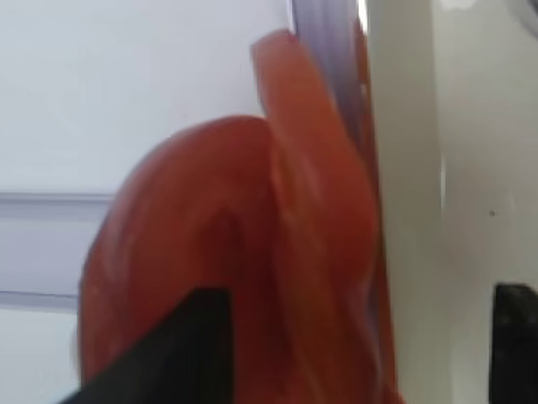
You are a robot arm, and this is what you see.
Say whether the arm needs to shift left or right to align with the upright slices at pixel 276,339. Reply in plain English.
To center on the upright slices at pixel 276,339, the arm must translate left.
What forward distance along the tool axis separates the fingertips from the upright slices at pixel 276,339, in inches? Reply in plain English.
The fingertips would draw even with the upright slices at pixel 276,339 after a forward move of 0.7 inches.
